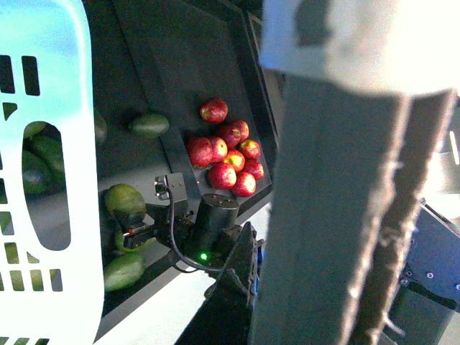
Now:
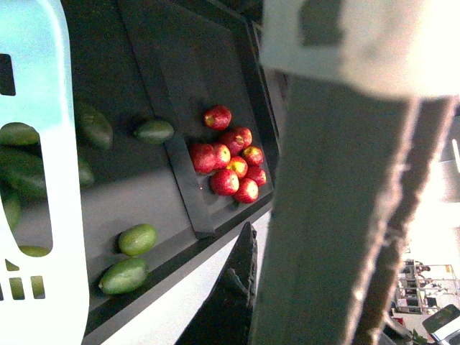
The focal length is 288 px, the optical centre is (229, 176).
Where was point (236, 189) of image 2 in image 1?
[233, 183]
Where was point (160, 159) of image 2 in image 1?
[156, 154]
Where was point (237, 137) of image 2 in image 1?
[234, 131]
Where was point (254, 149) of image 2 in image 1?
[251, 143]
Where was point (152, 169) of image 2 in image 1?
[148, 164]
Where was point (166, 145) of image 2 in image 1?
[162, 139]
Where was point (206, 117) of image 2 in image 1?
[202, 110]
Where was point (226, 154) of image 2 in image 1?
[223, 148]
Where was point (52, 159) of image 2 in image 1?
moved
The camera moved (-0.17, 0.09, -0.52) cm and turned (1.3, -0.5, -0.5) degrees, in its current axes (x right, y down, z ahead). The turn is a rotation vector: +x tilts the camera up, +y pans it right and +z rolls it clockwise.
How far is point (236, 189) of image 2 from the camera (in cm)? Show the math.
Same point in image 1: (233, 183)
Lens distortion: small
Without the rotation = (233, 183) rotated by (-1.3, 0.5, 0.5) degrees = (235, 190)
Shift in x = 235 - 236 = -1 px, too small to triangulate
Estimated depth ≈ 77.8 cm
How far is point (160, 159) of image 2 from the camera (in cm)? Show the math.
Same point in image 1: (156, 154)
Lens distortion: small
Without the rotation = (156, 154) rotated by (-1.3, 0.5, 0.5) degrees = (159, 160)
Shift in x = 159 - 160 = -1 px, too small to triangulate
Estimated depth ≈ 64.2 cm
